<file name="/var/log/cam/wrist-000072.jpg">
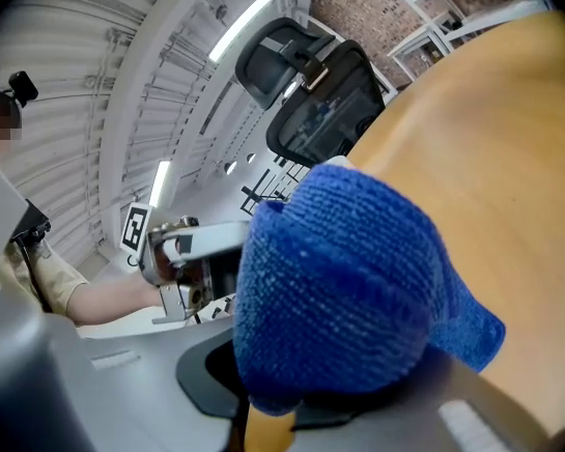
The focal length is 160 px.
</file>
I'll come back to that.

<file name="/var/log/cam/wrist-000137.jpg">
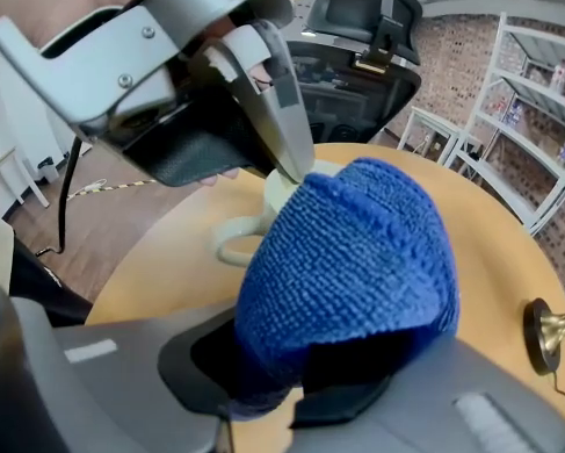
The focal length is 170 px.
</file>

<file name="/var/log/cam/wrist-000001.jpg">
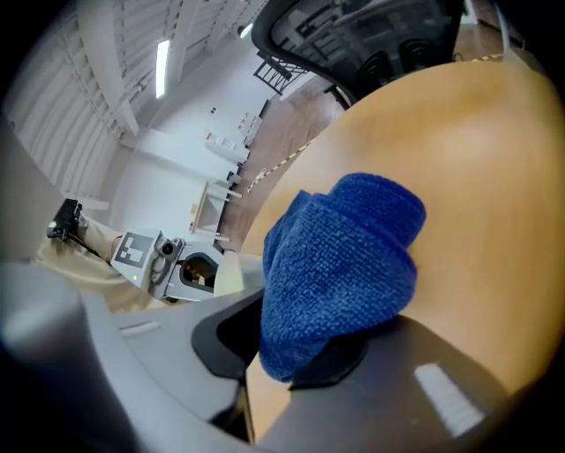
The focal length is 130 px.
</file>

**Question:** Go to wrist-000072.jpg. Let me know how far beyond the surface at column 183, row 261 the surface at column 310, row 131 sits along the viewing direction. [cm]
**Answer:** That's about 35.7 cm.

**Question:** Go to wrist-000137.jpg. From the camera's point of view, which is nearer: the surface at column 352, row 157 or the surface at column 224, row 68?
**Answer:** The nearer one is the surface at column 224, row 68.

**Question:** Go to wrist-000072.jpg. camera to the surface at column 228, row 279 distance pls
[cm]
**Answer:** 19.1 cm from the camera.

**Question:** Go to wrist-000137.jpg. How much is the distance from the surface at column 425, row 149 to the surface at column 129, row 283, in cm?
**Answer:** 311.7 cm

